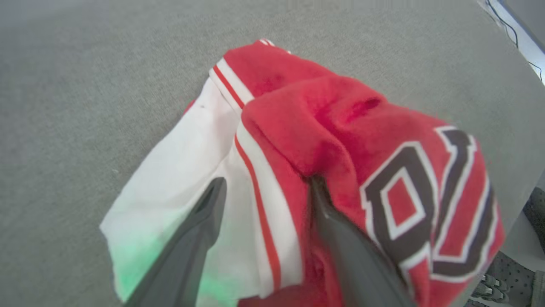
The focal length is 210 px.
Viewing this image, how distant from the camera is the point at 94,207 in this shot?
0.449 feet

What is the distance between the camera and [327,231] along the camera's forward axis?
0.08 metres

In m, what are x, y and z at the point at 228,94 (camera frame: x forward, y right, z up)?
(0.136, -0.028, 0.034)

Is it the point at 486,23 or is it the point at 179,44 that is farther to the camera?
the point at 486,23

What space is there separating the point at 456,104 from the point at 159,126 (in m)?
0.32

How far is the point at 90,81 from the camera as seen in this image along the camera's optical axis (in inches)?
6.53

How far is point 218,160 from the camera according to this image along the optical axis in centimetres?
12.0

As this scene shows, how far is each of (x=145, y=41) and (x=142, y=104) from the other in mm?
68

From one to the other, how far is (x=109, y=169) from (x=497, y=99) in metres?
0.44

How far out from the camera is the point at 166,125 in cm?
16.2

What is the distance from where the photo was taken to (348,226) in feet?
0.24

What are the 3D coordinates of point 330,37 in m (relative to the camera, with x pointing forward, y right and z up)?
(0.227, 0.065, 0.119)

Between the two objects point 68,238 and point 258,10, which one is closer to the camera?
point 68,238

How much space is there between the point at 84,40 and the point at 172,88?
0.10 m

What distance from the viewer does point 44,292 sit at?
0.12 meters

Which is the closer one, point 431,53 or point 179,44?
point 179,44

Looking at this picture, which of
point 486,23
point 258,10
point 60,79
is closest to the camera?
point 60,79

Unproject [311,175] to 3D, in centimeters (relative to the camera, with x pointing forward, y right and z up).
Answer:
(9.7, 1.8, -1.3)

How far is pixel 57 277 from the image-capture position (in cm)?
12.2

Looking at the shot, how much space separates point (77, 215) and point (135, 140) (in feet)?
0.20

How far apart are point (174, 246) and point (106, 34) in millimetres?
218

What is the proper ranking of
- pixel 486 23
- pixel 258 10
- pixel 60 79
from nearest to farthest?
pixel 60 79 < pixel 258 10 < pixel 486 23

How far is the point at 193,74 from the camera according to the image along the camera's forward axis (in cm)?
18.1
